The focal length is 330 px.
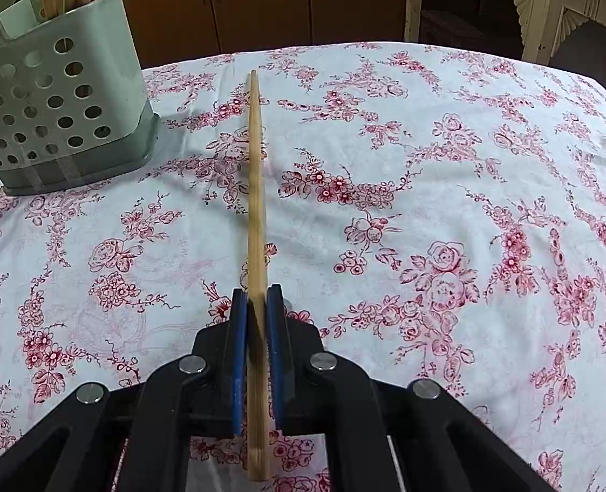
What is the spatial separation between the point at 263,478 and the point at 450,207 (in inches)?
5.97

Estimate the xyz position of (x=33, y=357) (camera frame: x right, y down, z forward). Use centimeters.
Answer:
(-12.2, 5.6, 11.1)

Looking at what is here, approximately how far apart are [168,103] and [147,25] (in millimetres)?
1178

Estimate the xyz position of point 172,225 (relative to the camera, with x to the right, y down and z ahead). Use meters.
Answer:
(-0.065, -0.010, 0.157)

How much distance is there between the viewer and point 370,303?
13.4cm

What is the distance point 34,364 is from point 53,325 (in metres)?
0.023

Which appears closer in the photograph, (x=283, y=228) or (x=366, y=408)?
(x=366, y=408)

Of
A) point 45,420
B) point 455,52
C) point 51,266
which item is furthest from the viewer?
point 455,52

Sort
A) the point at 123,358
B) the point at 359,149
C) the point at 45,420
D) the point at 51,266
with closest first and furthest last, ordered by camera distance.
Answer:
the point at 45,420
the point at 123,358
the point at 51,266
the point at 359,149

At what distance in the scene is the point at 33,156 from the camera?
0.151 m

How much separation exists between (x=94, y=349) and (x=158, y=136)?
0.482 ft

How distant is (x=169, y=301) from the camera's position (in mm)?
133

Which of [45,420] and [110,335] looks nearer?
[45,420]

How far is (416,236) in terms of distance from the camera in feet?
0.507

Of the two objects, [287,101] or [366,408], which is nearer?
[366,408]

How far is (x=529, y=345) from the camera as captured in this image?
0.120 m

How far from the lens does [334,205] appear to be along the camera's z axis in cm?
16.6

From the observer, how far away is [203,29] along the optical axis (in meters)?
1.070

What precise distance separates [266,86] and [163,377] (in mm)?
226

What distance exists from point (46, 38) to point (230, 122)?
0.429 ft

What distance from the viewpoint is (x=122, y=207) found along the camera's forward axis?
0.537ft

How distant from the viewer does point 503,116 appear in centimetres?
22.4

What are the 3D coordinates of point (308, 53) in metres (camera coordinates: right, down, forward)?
(0.010, -0.174, 0.268)
